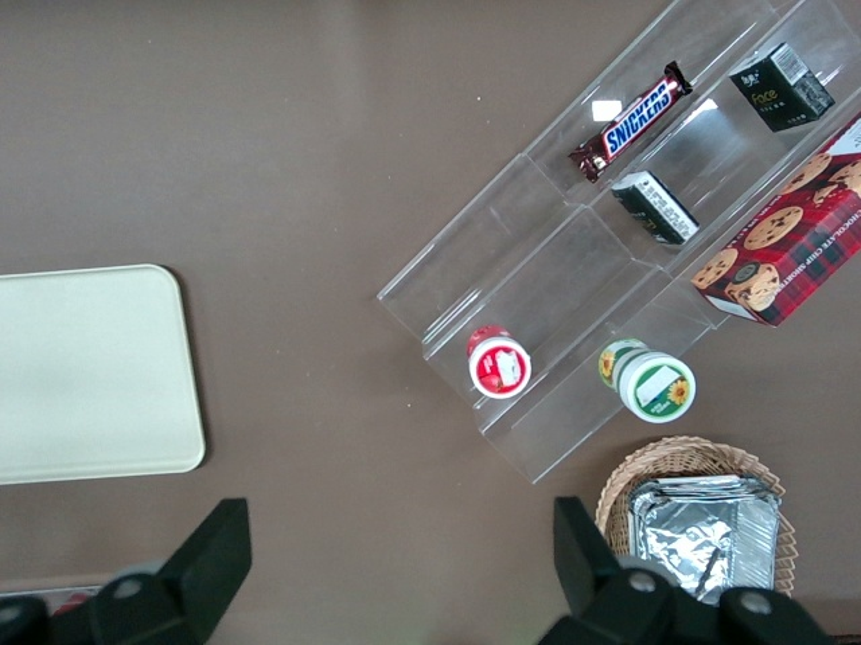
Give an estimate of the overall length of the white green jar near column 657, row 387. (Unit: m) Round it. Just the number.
0.08
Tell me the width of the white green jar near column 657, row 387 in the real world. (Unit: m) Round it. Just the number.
0.05
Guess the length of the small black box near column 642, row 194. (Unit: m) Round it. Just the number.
0.08
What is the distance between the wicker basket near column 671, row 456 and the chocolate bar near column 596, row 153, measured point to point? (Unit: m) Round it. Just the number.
0.36
